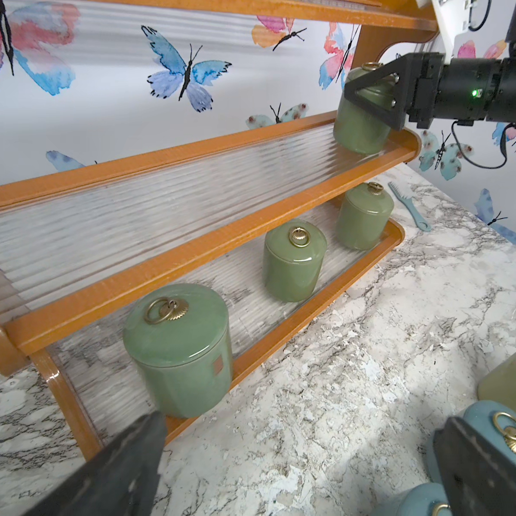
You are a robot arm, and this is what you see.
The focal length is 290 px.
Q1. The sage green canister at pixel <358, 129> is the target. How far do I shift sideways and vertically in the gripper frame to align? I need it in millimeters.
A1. 75 mm to the right, 64 mm up

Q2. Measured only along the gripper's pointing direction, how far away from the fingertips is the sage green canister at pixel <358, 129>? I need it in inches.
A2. 12.7 in

